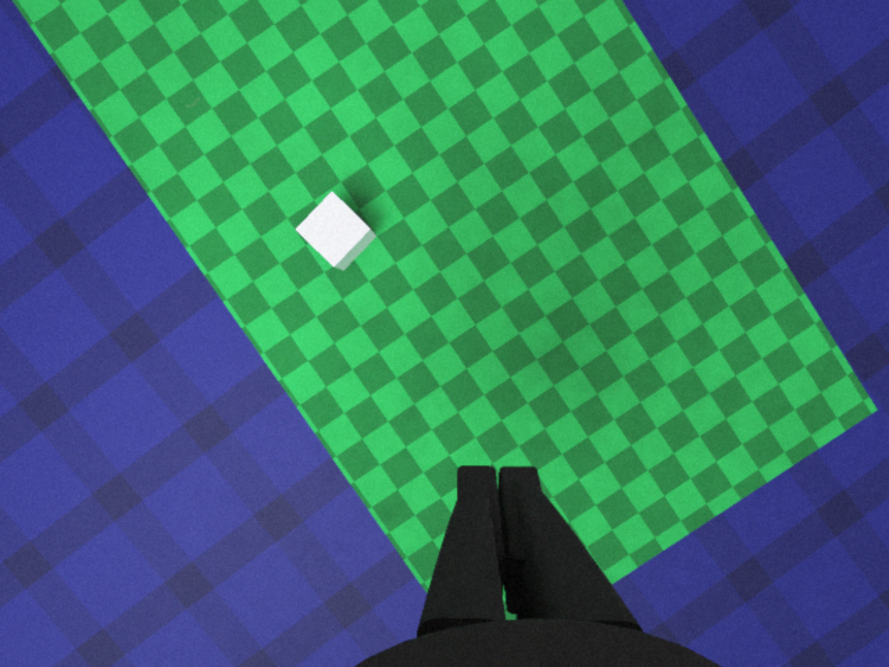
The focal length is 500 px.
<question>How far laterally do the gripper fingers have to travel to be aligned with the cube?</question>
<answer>Around 5.7 centimetres left.</answer>
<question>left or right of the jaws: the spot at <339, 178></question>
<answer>Left, as far as I can tell.</answer>
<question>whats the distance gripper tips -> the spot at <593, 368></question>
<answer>Around 12.9 centimetres, I'd say.</answer>
